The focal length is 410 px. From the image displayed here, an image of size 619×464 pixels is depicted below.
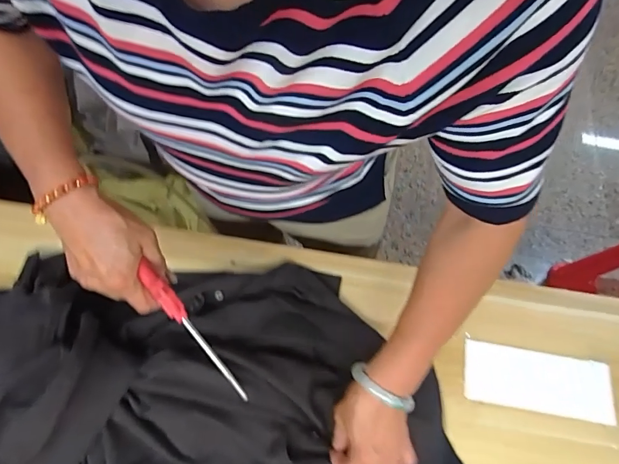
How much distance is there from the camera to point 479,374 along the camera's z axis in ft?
1.798

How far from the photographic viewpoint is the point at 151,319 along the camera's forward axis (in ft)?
1.714

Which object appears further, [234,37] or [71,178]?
[71,178]

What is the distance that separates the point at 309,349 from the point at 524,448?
294 mm

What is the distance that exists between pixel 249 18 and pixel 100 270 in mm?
269

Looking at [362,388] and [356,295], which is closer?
[362,388]

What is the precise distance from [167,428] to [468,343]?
0.392m

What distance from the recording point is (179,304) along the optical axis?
0.393 m

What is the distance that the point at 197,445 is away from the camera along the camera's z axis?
44.8 cm

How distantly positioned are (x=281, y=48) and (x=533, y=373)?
52.4cm

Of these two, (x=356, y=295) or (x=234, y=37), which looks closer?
(x=234, y=37)

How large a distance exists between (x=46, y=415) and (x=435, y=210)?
4.119ft

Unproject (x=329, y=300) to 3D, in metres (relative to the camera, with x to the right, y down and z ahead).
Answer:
(0.027, 0.094, 0.564)

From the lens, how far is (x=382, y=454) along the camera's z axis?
411 mm

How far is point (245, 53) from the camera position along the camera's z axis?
244 millimetres

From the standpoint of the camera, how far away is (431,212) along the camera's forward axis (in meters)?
1.420

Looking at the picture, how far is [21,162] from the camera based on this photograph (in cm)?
36.4

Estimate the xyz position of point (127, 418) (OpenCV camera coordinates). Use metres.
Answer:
(-0.194, 0.199, 0.436)

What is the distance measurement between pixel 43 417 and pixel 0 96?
1.002 ft

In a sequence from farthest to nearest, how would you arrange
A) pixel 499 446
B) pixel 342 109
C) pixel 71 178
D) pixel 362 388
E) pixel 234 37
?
pixel 499 446 → pixel 362 388 → pixel 71 178 → pixel 342 109 → pixel 234 37

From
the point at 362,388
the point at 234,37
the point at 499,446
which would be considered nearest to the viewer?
the point at 234,37

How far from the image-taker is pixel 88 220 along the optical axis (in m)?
0.373

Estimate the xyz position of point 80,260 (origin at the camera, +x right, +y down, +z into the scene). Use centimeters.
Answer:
(-21.4, 2.7, 38.3)
